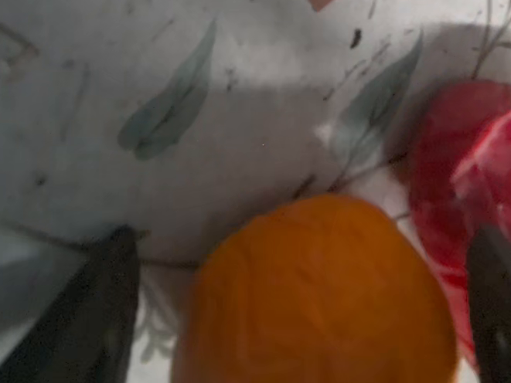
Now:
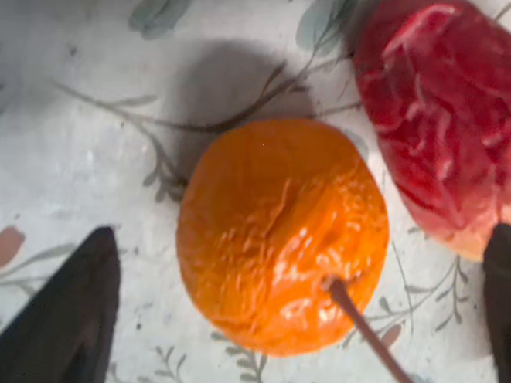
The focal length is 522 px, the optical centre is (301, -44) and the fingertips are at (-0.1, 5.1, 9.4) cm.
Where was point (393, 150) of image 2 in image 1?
[462, 302]
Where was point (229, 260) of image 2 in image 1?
out of view
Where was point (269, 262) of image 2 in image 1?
out of view
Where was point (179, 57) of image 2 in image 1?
[183, 179]
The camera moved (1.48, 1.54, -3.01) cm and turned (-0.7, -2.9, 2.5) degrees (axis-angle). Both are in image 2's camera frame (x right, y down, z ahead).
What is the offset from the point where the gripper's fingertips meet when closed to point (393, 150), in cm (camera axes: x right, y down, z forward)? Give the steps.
In image 1: (462, 302)
Lens distortion: small
Without the rotation = (462, 302) rotated by (0.7, 2.9, -2.5) degrees = (505, 291)
Shift in y = 291 - 150 = 141 px
Pixels from centre = 291 - (-44) = 335 px
Depth = (focal length * move down - pixels from centre * move ahead) / shift = (522 * 1.54 - 335 * (-3.01)) / 141 = (803.88 - (-1008.35)) / 141 = 1812.23 / 141 = 12.9 cm
Right of the camera: about 2.3 cm
Down from the camera: about 4.5 cm
From the fingertips = (right, down, depth) - fingertips = (2.3, 4.5, 12.9) - (-0.1, 5.1, 9.4) = (2.4, -0.6, 3.5) cm
Would the fingertips close on that exact spot? no
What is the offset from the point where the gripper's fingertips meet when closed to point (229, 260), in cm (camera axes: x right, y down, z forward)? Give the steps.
In image 1: out of view, so can't triangulate
Depth: about 11.0 cm
Right of the camera: about -1.5 cm
Down from the camera: about 6.0 cm
From the fingertips = (right, down, depth) - fingertips = (-1.5, 6.0, 11.0) - (-0.1, 5.1, 9.4) = (-1.4, 0.9, 1.6) cm
Would the fingertips close on that exact spot? maybe
